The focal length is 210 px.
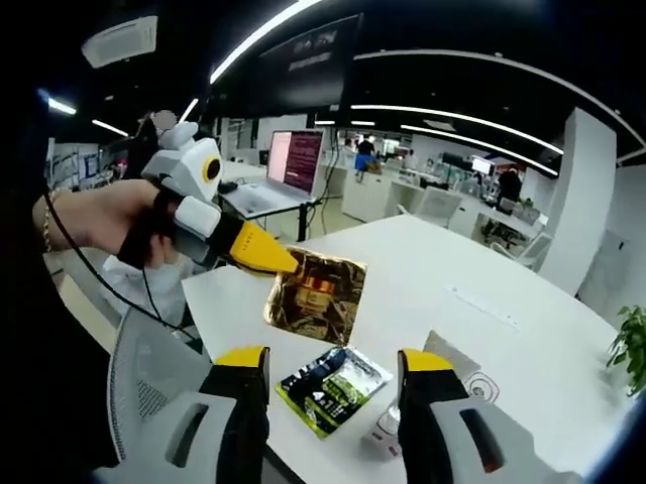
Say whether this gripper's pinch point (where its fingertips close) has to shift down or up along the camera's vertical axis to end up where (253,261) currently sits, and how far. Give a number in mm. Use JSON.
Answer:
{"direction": "up", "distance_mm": 48}

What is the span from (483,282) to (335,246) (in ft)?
1.807

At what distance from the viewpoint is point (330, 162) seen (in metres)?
3.442

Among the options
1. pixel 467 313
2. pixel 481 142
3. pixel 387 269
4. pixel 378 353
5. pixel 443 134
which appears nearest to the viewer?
pixel 378 353

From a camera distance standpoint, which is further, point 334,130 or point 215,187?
point 334,130

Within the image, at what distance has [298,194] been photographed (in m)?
0.746

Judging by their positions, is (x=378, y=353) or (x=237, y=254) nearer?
(x=237, y=254)

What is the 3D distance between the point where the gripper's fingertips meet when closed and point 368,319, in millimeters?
328

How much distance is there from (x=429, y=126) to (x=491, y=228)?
10.398 ft

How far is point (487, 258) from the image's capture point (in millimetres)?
805

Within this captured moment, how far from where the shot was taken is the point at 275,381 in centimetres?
28.1

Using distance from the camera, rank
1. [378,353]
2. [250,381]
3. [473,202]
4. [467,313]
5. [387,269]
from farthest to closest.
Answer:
1. [473,202]
2. [387,269]
3. [467,313]
4. [378,353]
5. [250,381]

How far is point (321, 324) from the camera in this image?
5.79 inches

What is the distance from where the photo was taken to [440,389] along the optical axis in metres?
0.064

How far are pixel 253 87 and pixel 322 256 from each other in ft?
3.302

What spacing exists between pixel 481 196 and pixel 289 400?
4.167m

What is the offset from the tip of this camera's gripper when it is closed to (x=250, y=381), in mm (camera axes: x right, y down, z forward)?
(-45, -4, -60)

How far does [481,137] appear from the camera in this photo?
12.619ft

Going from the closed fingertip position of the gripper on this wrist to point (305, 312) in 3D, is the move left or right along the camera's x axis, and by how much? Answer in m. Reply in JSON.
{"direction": "left", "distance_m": 0.034}

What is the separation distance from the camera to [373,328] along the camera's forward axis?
414 millimetres

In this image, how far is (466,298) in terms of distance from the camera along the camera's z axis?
0.527m

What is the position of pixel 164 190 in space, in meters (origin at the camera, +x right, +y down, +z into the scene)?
(-0.134, -0.048, 0.121)

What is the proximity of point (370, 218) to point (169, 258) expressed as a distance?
2.925 meters

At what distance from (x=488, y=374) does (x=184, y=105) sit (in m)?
6.196

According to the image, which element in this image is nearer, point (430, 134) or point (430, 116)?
point (430, 116)

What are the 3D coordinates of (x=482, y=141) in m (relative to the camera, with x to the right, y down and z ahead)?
(3.710, -2.788, 3.895)

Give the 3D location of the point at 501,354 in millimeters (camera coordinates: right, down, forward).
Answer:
(382, 238, 338)
